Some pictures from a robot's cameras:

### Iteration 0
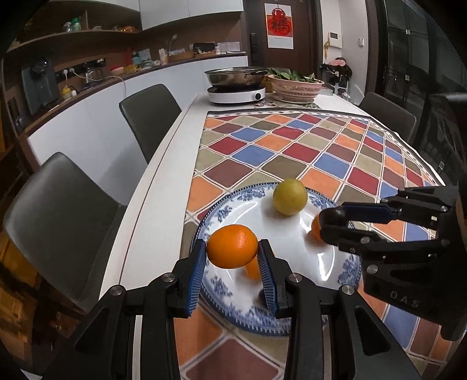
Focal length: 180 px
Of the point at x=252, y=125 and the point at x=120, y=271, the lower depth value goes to the point at x=120, y=271.

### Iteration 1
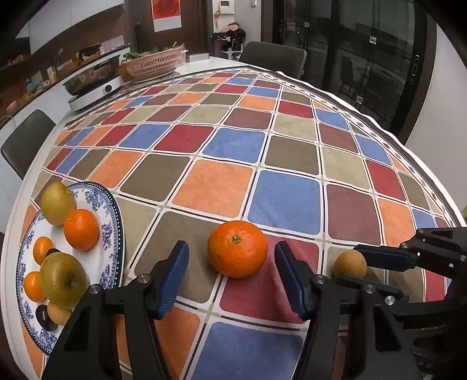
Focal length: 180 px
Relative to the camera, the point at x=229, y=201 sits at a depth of 16.6 cm.
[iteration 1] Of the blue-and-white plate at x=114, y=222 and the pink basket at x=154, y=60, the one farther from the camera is the pink basket.

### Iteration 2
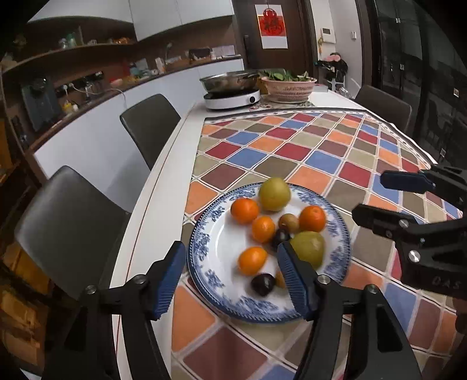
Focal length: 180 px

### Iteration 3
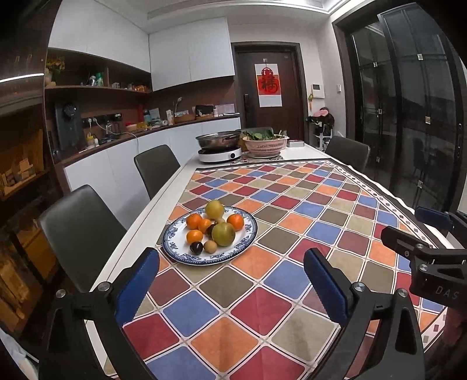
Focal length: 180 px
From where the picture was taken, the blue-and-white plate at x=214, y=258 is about 31.8 cm away.
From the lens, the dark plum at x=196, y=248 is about 33.8 cm away.
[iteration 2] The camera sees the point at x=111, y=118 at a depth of 80.8 cm.
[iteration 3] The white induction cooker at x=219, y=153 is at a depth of 91.0 cm.
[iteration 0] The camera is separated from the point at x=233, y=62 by 139.7 cm.
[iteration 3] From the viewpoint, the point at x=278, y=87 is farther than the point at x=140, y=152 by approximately 79.6 cm.
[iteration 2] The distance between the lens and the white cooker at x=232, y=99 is 62.1 cm.
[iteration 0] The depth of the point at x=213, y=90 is 64.9 cm.
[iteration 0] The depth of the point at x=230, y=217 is 24.6 cm.
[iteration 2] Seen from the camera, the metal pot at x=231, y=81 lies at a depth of 58.7 cm.
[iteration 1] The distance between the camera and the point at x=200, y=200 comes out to 16.8 cm.
